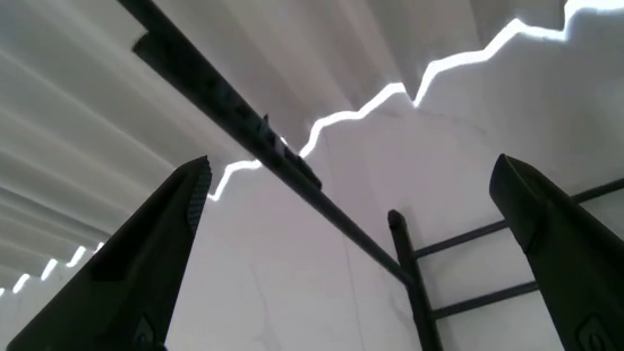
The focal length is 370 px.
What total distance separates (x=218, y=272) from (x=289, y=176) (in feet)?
2.707

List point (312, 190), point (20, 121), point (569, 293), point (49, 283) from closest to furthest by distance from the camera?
point (569, 293)
point (312, 190)
point (20, 121)
point (49, 283)

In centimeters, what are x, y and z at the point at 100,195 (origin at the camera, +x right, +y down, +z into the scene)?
(-78.2, 7.4, 137.4)

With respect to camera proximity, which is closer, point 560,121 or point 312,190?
point 312,190

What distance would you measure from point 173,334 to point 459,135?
1038mm

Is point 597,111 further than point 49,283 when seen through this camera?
No

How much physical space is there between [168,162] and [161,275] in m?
1.211

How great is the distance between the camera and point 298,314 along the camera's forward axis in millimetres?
968

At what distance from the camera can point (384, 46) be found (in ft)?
3.477

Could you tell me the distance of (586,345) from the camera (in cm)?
13.9

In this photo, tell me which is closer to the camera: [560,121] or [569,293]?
[569,293]

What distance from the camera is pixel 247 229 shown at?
122.4 centimetres

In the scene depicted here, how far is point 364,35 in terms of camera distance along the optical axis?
3.416ft

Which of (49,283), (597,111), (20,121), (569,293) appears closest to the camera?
(569,293)

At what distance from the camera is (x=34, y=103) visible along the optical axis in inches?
40.79

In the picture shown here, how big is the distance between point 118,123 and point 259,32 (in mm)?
523

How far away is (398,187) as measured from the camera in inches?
39.65

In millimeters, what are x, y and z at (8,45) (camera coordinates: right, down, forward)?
(-731, -313, 902)

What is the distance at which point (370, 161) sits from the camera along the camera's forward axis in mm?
1105

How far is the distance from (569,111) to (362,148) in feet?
1.781

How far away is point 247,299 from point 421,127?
71.8cm

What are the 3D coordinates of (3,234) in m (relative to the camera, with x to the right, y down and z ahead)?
(-1.211, 0.234, 1.468)

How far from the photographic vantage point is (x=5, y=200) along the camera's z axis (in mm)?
1321
